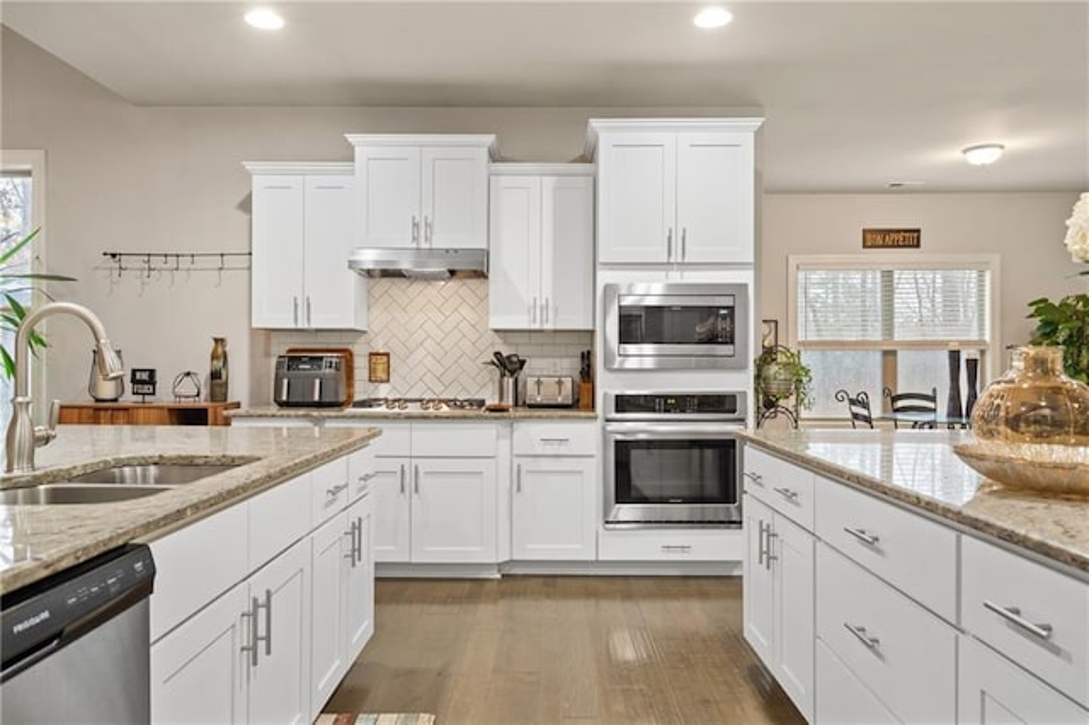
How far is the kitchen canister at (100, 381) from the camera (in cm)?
403.9
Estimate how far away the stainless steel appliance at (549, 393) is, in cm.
417.2
